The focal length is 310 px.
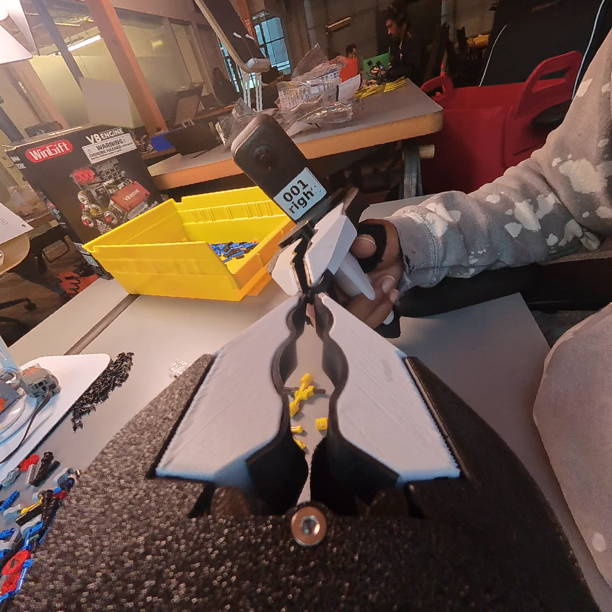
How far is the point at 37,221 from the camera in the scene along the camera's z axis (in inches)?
64.70

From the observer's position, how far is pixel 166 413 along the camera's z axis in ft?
0.25

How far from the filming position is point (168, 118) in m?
4.47

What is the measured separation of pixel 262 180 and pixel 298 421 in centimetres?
21.1

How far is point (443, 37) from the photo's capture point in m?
3.63

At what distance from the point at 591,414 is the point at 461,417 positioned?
156 millimetres

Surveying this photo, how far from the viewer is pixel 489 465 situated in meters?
0.06

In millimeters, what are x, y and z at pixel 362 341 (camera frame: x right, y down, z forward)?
(19, 12, 102)

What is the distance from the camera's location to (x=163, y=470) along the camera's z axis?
0.207 feet

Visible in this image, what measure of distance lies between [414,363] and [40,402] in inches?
18.11

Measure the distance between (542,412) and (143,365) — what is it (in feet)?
1.37

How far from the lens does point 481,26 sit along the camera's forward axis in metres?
4.99

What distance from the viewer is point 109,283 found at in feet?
2.15

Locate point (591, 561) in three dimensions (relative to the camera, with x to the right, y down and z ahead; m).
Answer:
(0.154, 0.138, 0.151)

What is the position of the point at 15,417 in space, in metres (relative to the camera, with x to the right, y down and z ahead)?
(-0.328, 0.129, 0.353)

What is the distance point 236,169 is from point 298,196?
0.46 meters

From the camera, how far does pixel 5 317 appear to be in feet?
7.72

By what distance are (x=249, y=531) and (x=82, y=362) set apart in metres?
0.48
